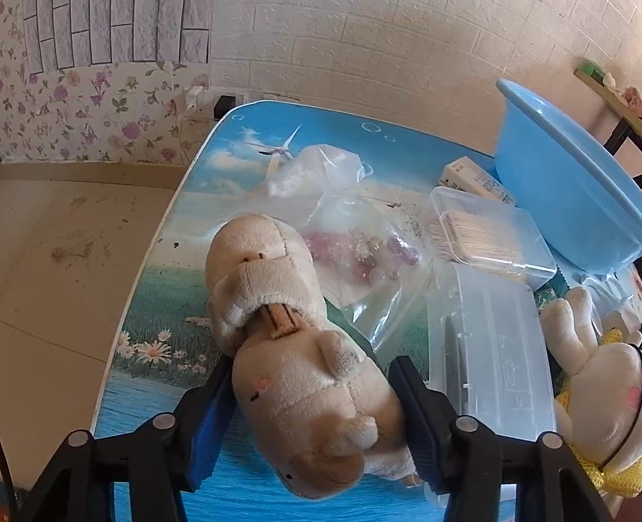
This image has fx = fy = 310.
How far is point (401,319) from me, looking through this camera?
0.154 m
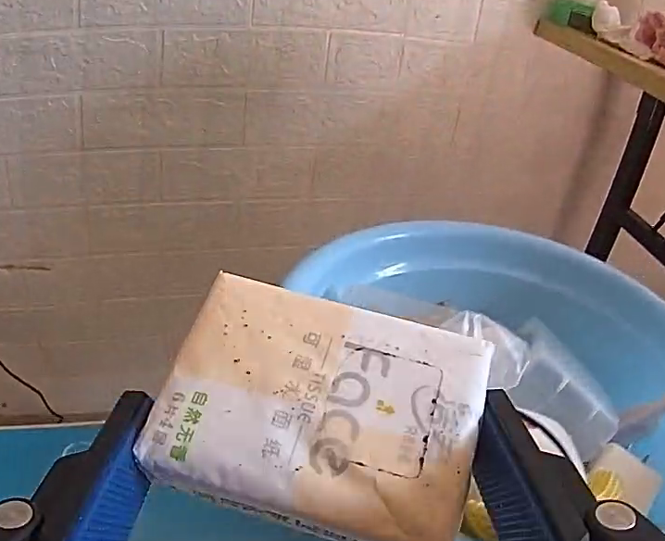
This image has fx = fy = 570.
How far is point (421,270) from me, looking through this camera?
0.354 m
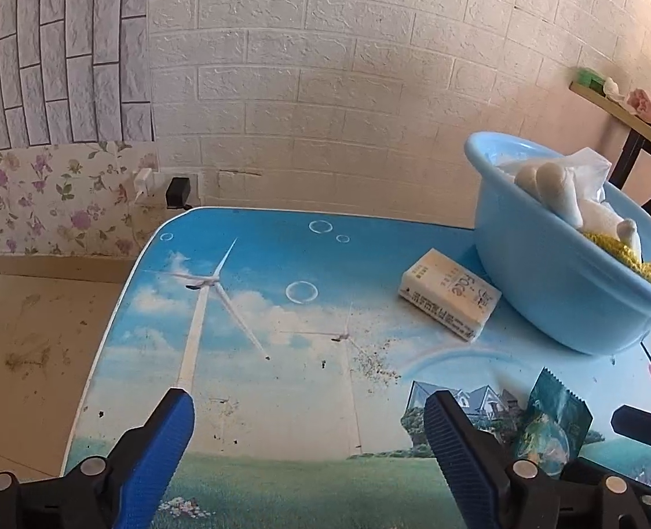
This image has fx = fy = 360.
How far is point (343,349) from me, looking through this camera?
0.201 m
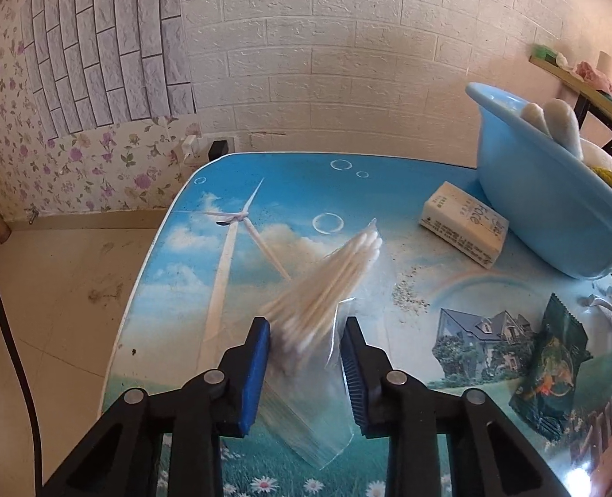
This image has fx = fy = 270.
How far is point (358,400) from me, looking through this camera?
0.074 m
